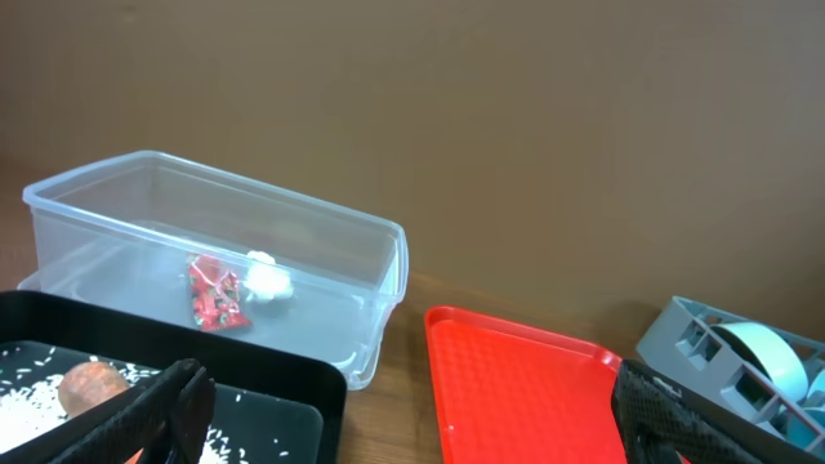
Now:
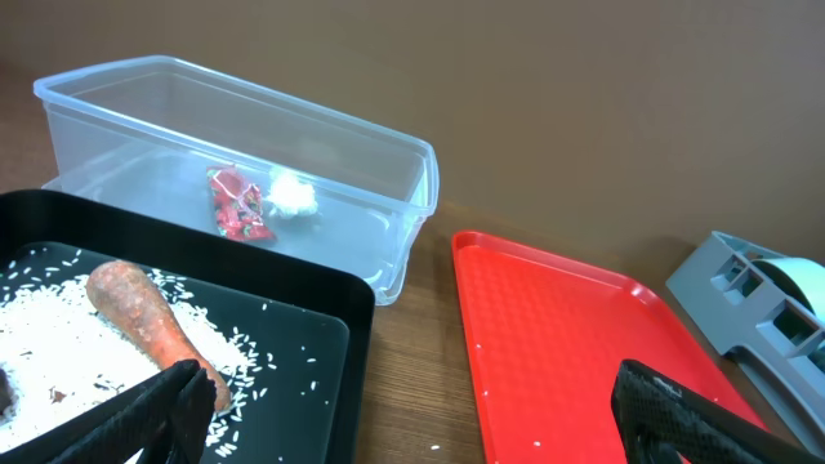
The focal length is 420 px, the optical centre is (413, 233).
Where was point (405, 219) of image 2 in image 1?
[377, 303]
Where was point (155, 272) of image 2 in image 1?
[129, 367]
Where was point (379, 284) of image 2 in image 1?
[353, 367]
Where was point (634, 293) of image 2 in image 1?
[605, 361]
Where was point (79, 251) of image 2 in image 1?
[52, 349]
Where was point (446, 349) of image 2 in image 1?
[419, 433]
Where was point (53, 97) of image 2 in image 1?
[40, 202]
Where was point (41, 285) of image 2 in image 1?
[12, 389]
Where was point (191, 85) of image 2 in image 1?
[174, 176]
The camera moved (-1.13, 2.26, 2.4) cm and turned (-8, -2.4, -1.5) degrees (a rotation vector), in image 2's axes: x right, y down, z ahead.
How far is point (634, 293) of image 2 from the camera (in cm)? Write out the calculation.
Match in image 1: (605, 361)
Lens distortion: small
Corrected for the turn = (605, 361) rotated by (8, 2.4, 1.5) degrees = (617, 306)
Parallax in x = 617 - 634 = -17 px
Pixels from centre = 617 - 413 = 204 px
Depth = (focal length × move right - pixels from centre × move ahead) / parallax = (420 × (-1.13) - 204 × 2.4) / (-17) = (-474.6 - 489.6) / (-17) = -964.2 / (-17) = 56.7 cm
